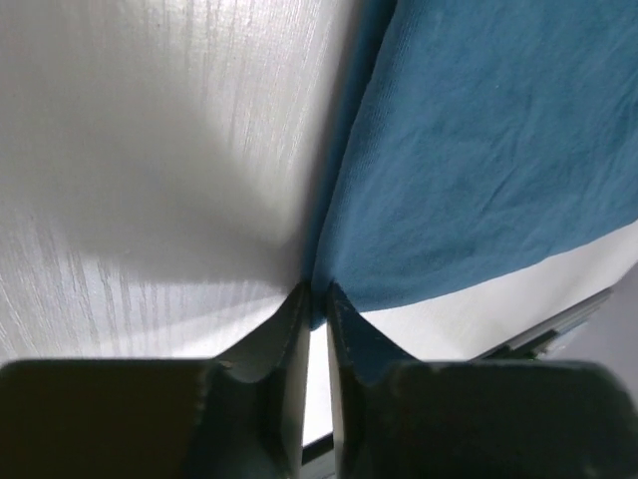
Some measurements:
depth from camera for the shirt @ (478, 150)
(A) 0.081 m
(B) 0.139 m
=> (B) 0.139 m
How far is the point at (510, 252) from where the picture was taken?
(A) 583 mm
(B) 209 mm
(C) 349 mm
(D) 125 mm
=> (B) 209 mm
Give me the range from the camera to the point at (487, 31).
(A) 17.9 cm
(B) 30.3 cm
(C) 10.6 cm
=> (C) 10.6 cm
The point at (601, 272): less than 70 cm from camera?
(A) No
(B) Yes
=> (B) Yes
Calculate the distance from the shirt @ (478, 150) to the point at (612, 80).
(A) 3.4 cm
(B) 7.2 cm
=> (B) 7.2 cm
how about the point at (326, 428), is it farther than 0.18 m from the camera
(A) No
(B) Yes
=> (B) Yes
